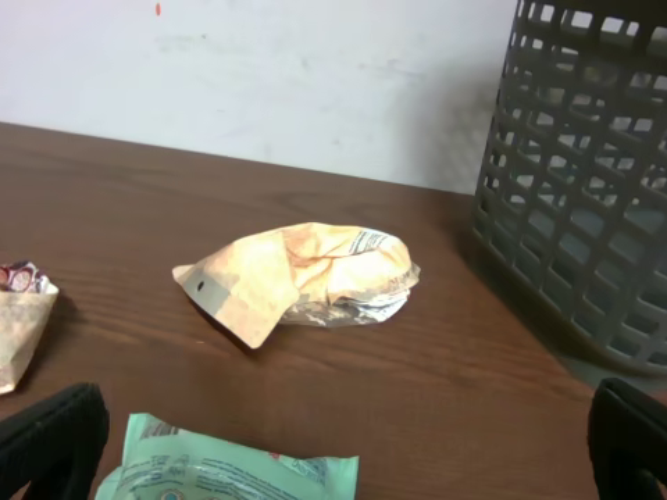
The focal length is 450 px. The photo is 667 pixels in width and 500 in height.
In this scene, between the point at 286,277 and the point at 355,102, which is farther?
the point at 355,102

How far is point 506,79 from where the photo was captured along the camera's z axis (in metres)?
0.37

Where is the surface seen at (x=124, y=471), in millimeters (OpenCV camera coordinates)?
(-92, 98, 195)

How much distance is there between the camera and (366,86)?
557 mm

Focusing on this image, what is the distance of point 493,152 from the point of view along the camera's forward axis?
40.1cm

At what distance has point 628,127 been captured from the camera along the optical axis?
0.29m

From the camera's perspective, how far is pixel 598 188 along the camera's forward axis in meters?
0.32

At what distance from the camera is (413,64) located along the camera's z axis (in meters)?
0.54

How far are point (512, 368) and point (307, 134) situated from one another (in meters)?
0.38

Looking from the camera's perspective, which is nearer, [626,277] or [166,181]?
[626,277]

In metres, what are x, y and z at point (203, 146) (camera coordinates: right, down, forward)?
(-0.174, -0.138, 0.596)

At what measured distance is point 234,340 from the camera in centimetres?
32.5

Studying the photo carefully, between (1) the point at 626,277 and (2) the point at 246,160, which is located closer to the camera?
(1) the point at 626,277

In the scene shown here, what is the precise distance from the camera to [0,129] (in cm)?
55.5

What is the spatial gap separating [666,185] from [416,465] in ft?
0.75

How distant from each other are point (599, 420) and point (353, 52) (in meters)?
0.52

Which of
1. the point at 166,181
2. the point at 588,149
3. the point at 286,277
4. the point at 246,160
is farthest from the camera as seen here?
the point at 246,160

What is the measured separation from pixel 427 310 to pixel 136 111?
1.456 feet

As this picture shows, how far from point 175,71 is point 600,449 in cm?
58.1

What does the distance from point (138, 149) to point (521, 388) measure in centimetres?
51.3

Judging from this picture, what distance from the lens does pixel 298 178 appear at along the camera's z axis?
0.58 meters

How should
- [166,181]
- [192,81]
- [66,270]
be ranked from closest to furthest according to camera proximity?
[66,270], [166,181], [192,81]

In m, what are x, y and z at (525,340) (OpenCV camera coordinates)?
(0.162, 0.077, 0.385)
